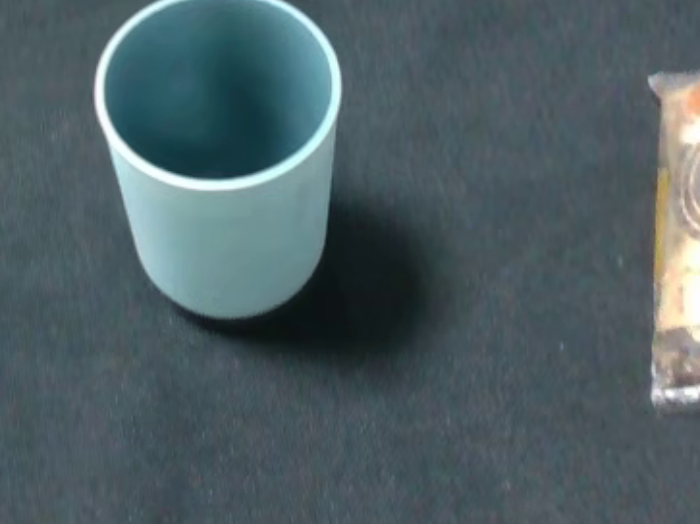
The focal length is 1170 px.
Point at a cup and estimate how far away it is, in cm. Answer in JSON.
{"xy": [216, 83], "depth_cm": 37.9}
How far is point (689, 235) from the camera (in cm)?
39.0
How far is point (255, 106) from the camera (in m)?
0.387
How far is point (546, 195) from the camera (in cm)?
42.5
